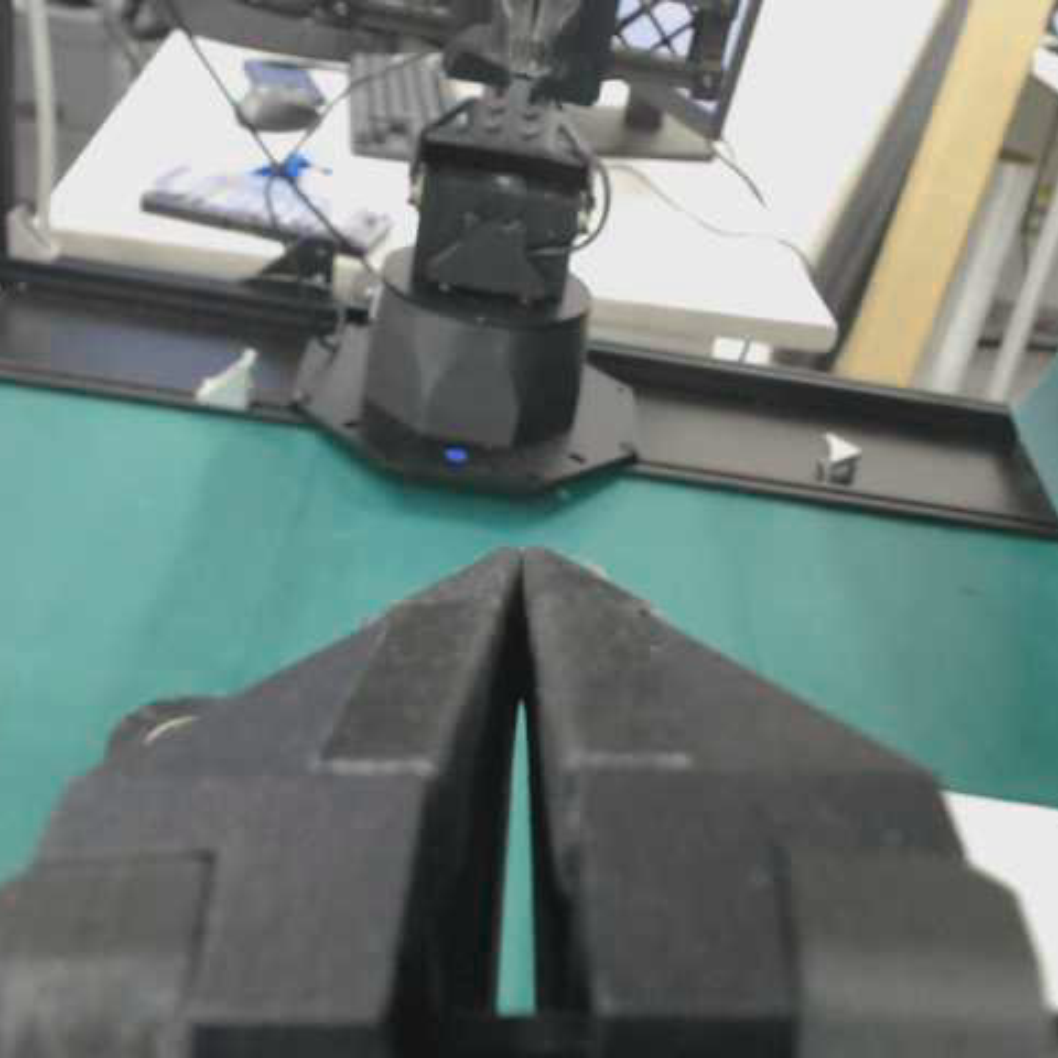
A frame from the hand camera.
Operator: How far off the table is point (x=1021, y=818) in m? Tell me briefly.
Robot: Relative to the table, the height of point (x=1021, y=818) is 0.041 m.
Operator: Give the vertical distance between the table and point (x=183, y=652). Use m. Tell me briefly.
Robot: Relative to the table, the height of point (x=183, y=652) is 0.000 m.
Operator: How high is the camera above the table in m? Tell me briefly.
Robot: The camera is 0.375 m above the table.
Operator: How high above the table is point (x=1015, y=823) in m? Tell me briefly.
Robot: Relative to the table, the height of point (x=1015, y=823) is 0.039 m.
